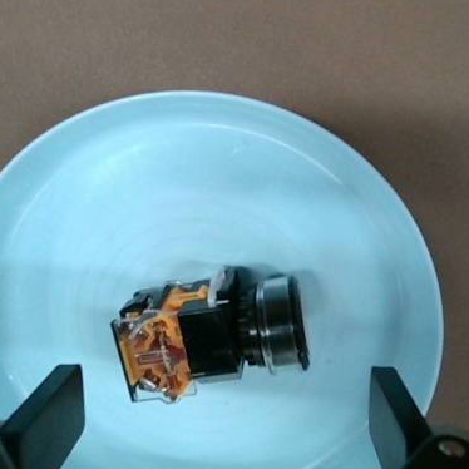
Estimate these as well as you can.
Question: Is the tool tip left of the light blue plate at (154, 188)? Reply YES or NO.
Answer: NO

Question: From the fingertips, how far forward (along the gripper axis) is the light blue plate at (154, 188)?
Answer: Around 1.1 in forward.

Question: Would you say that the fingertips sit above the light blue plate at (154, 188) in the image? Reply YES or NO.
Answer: NO.

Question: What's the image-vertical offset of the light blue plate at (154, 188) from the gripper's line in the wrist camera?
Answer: Move 2.7 in up.

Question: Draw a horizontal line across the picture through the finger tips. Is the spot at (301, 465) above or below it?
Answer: The spot at (301, 465) appears below the finger tips in the picture.

